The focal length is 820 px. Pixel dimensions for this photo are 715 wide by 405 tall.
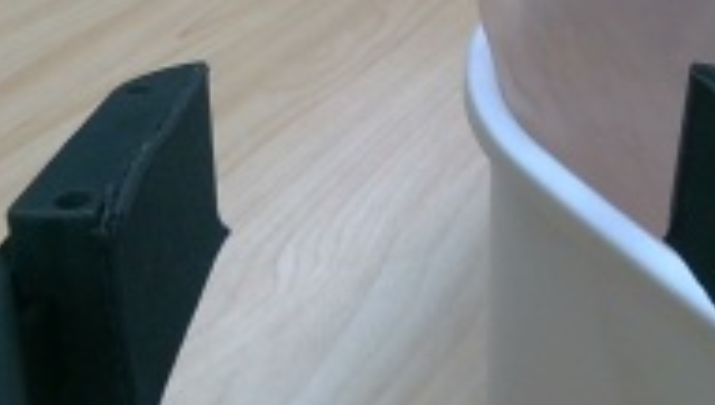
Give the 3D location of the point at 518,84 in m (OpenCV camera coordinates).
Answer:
(0.031, -0.023, 0.154)

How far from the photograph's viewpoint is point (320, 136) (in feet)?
1.16

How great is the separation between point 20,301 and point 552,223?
96 millimetres

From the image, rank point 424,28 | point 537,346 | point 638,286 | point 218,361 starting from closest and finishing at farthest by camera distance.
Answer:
1. point 638,286
2. point 537,346
3. point 218,361
4. point 424,28

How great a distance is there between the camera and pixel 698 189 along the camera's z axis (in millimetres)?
98

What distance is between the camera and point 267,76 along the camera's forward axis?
0.38 metres

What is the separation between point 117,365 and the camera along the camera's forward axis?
0.08 meters

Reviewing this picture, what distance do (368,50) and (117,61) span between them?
0.397 ft

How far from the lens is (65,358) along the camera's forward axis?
77 mm

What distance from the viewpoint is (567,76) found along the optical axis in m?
0.15

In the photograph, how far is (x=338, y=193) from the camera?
335 mm

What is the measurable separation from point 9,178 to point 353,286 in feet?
0.52

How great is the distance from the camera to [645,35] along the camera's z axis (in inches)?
5.64

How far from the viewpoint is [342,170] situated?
0.34 m

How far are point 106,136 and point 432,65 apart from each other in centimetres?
30.1

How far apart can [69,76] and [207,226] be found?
1.025ft

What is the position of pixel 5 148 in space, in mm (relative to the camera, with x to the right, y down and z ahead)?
(-154, -25, 360)

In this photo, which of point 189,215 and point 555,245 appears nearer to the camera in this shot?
point 189,215

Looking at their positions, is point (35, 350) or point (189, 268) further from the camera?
point (189, 268)

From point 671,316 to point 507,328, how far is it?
73 mm

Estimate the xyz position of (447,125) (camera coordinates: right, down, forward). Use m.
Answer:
(0.039, -0.034, 0.352)

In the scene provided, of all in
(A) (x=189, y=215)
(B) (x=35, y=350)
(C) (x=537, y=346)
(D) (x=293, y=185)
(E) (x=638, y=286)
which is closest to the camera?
(B) (x=35, y=350)

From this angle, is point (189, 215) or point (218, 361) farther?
point (218, 361)
